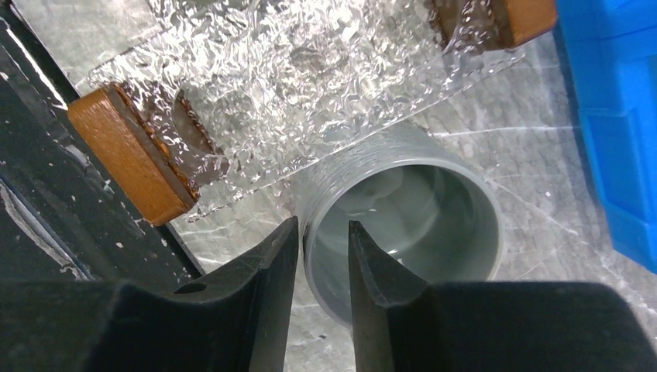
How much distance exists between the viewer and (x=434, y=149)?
0.482ft

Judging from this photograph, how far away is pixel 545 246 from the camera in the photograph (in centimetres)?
26.1

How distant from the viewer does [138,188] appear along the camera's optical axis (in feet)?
0.456

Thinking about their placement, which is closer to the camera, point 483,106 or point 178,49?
point 178,49

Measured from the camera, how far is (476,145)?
229 mm

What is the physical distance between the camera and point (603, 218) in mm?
256

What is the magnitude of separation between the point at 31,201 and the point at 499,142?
0.311 meters

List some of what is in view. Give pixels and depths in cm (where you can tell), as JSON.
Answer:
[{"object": "tray", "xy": [310, 93]}, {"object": "grey cup", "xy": [434, 233], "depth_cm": 19.1}]

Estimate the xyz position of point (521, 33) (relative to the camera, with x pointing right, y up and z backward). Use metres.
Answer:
(0.075, 0.060, -0.133)

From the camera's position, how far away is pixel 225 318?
0.054 meters

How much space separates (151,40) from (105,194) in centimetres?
13.2

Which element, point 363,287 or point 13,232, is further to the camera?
point 13,232

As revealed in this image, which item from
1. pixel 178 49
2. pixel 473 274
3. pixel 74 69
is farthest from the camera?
pixel 74 69

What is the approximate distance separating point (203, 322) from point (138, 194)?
0.114m

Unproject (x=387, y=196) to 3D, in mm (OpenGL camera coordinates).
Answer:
(34, -8, -213)

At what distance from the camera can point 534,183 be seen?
0.793 ft

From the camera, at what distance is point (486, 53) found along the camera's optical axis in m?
0.147
